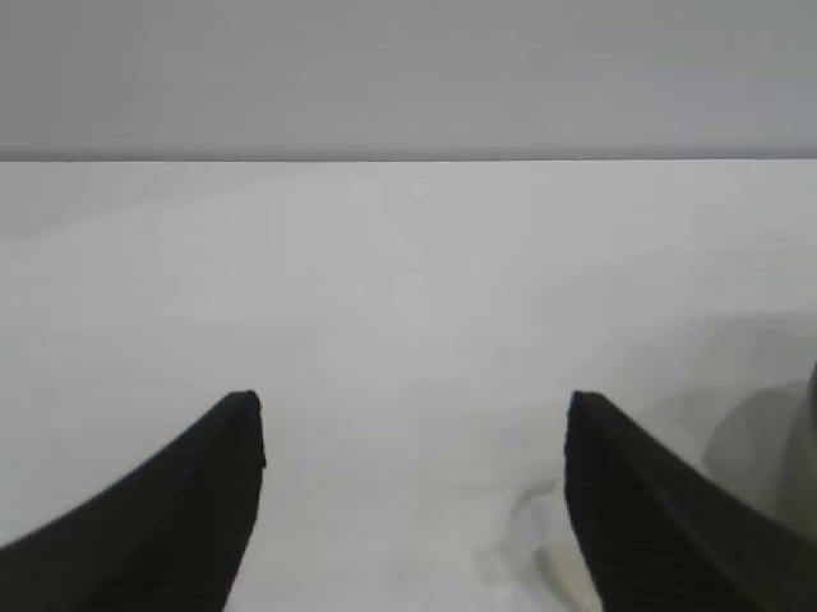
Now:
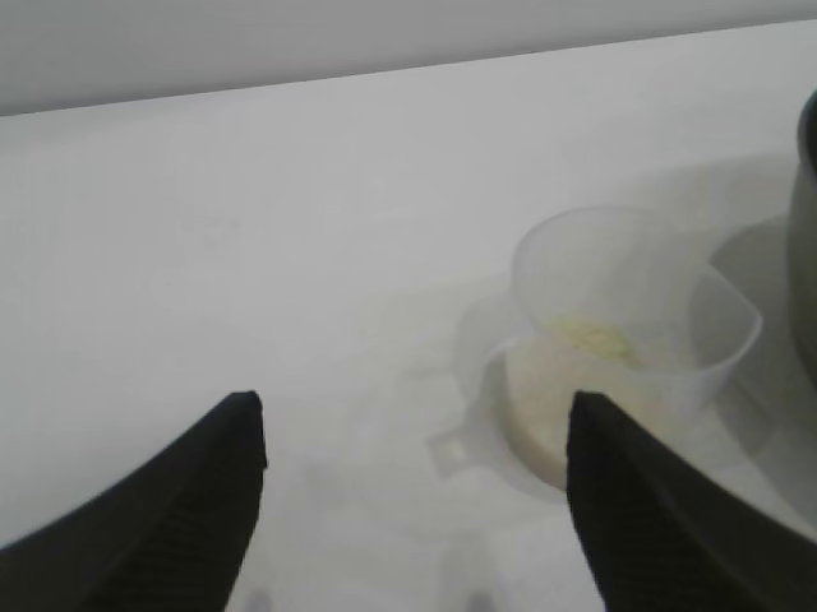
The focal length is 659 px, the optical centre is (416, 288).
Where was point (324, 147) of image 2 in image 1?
[414, 241]
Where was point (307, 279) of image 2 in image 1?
[391, 380]
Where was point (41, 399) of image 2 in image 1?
hidden
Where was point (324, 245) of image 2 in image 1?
[408, 348]
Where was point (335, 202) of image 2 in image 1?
[419, 303]
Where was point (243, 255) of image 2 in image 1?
[341, 347]
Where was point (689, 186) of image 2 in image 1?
[721, 337]
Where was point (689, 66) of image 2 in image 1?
[744, 201]
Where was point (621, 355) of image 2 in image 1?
hidden
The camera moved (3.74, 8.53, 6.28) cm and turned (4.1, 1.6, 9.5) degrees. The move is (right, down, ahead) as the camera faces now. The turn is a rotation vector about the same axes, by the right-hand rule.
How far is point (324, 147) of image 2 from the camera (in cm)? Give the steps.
Same point in image 1: (414, 241)
Lens distortion: small
Without the rotation = (414, 241) rotated by (-4.1, -1.6, -9.5) degrees = (392, 291)
Disparity in y = 291 - 147 = 144 px
Pixels from centre = 291 - 288 = 3 px
Depth = (focal length * move down - pixels from centre * move ahead) / disparity = (659 * 8.53 - 3 * 6.28) / 144 = (5621.27 - 18.84) / 144 = 5602.43 / 144 = 38.9 cm
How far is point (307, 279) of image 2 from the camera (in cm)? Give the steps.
Same point in image 1: (391, 380)
Lens distortion: small
Without the rotation = (391, 380) rotated by (-4.1, -1.6, -9.5) degrees = (392, 433)
Disparity in y = 433 - 279 = 154 px
Pixels from centre = 433 - 288 = 145 px
Depth = (focal length * move down - pixels from centre * move ahead) / disparity = (659 * 8.53 - 145 * 6.28) / 154 = (5621.27 - 910.6) / 154 = 4710.67 / 154 = 30.6 cm
